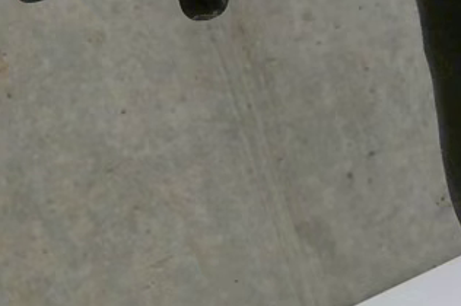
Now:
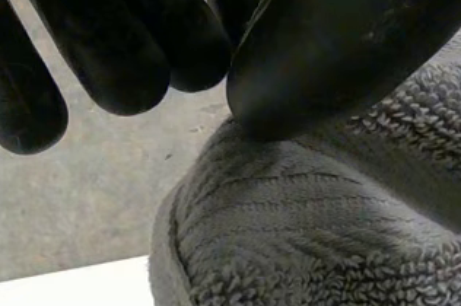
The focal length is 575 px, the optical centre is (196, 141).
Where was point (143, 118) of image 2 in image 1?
[97, 288]
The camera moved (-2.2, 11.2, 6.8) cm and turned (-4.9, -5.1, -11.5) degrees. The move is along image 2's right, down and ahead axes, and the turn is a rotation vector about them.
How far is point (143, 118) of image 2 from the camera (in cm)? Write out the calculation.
Match in image 1: (97, 288)
Lens distortion: small
Without the rotation = (97, 288) rotated by (4.9, 5.1, 11.5) degrees = (128, 219)
Disparity in y = 219 - 118 = 101 px
Pixels from centre = 219 - 141 = 78 px
Depth = (focal length × move down - pixels from centre × move ahead) / disparity = (575 × 11.2 - 78 × 6.8) / 101 = (6440 - 530.4) / 101 = 5909.6 / 101 = 58.5 cm
